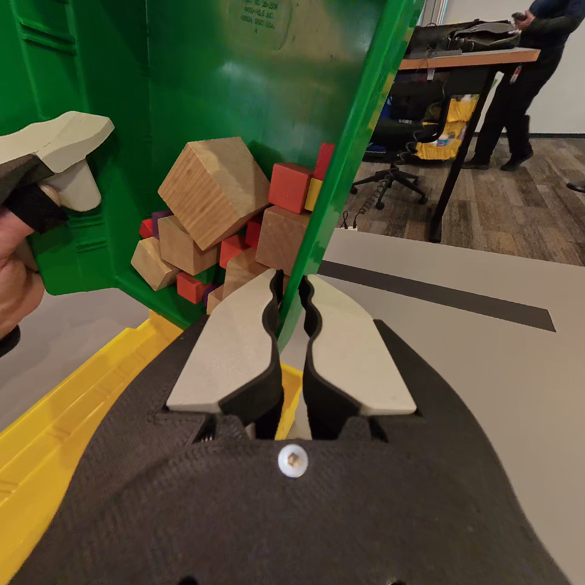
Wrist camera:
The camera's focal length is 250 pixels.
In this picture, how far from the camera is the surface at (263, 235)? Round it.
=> 16 cm.
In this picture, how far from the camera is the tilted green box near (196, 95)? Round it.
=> 18 cm.
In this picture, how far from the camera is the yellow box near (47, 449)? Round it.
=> 24 cm.
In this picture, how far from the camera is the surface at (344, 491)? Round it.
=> 5 cm.
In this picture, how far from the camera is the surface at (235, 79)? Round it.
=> 16 cm.
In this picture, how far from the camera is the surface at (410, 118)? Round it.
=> 203 cm.
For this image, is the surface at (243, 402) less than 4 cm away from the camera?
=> No.
